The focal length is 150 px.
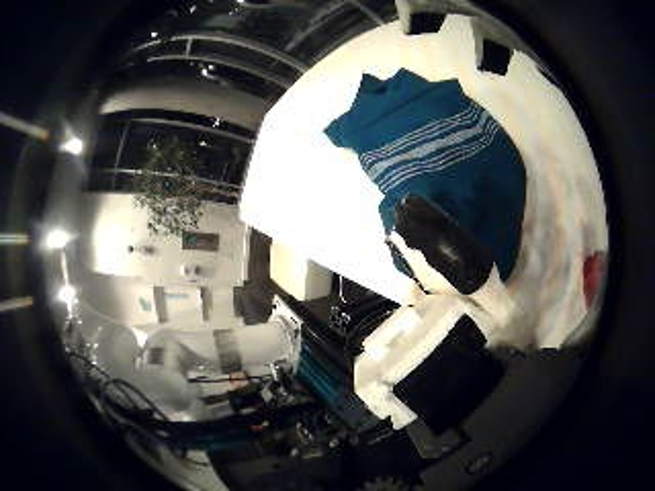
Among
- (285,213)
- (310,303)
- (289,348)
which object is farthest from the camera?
(310,303)

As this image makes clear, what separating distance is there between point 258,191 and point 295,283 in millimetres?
686

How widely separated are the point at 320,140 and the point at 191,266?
10.689ft

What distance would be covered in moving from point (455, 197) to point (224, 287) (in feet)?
12.127

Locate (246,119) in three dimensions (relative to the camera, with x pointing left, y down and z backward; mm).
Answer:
(1329, -2045, -1957)

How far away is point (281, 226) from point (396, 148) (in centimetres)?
45.6

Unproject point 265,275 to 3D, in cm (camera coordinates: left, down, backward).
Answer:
(105.3, 57.7, -252.6)

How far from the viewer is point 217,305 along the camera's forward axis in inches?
114.90

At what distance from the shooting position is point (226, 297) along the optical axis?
3.047 metres

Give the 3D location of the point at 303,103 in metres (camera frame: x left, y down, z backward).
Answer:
(0.101, -0.629, -0.545)

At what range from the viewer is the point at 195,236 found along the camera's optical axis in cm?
231.0

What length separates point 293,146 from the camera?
0.549 m

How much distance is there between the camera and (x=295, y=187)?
1.632ft

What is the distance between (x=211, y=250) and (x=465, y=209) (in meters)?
3.388

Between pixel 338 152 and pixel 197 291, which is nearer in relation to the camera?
pixel 338 152

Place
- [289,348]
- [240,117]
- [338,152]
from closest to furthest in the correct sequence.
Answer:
[289,348] → [338,152] → [240,117]

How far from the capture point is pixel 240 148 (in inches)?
151.28

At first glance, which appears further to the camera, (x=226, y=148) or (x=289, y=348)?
(x=226, y=148)

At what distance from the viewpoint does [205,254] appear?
2479 millimetres

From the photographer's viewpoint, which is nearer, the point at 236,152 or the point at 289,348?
the point at 289,348

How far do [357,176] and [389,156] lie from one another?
0.375ft

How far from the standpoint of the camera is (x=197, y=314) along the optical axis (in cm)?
255.3

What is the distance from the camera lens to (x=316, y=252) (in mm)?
391
